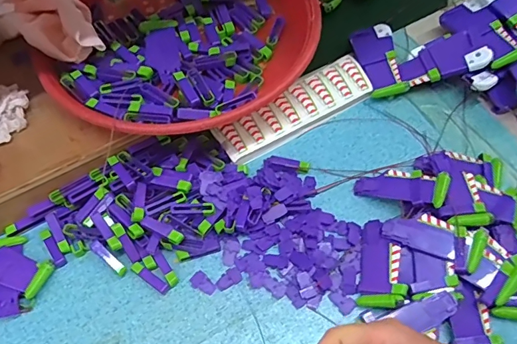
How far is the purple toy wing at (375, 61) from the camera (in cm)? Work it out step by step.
Opposite edges: (368, 28), (391, 97)
True size ≈ 9.1 cm
Size in pixels = √((391 − 368)² + (97 − 28)²) = 73 px
Focal length ≈ 430 px
Depth = focal length × true size ÷ size in pixels = 430 × 9.1 ÷ 73 = 53.6 cm
